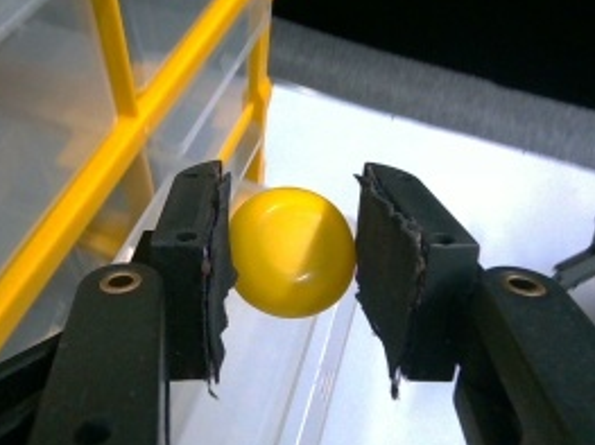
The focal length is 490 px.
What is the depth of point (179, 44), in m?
0.201
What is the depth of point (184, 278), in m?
0.074
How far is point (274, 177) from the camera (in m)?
0.439
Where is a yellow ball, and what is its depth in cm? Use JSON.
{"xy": [290, 238], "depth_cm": 8.9}
